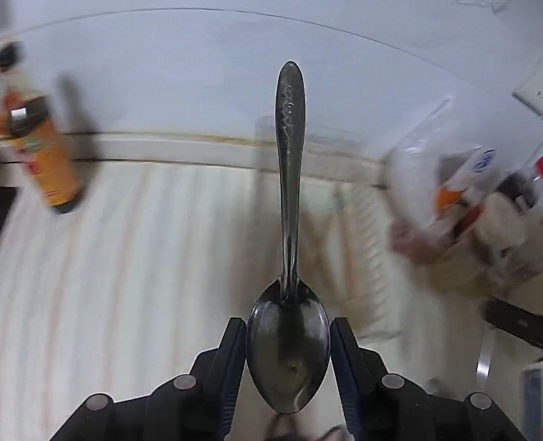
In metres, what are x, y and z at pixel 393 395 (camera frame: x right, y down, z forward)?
(0.032, 0.045, 0.063)

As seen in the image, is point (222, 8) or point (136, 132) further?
point (136, 132)

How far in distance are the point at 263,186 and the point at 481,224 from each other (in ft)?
0.953

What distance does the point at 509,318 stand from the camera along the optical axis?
152 mm

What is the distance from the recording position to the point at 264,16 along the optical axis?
0.245 m

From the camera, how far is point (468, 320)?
0.366 m

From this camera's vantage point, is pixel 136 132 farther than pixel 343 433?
Yes

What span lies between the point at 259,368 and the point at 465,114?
0.400 metres

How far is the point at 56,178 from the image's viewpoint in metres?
0.287

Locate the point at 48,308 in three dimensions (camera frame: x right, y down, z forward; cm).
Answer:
(-27.1, 9.8, 27.3)

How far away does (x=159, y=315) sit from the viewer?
0.993 ft

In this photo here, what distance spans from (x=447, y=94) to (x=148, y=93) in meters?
0.369

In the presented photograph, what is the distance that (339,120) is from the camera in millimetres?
363

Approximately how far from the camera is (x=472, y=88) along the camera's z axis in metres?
0.287

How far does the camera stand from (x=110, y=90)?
1.007 ft

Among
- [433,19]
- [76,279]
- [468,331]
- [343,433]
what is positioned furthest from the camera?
[468,331]

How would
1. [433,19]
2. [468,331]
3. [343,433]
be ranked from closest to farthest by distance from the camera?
[433,19], [343,433], [468,331]

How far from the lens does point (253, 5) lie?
0.233 m

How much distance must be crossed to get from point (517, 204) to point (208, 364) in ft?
1.301

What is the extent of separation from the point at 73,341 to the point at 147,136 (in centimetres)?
28.0

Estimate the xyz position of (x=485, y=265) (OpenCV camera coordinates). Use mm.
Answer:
(267, 51, 299)

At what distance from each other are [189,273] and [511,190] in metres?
0.439
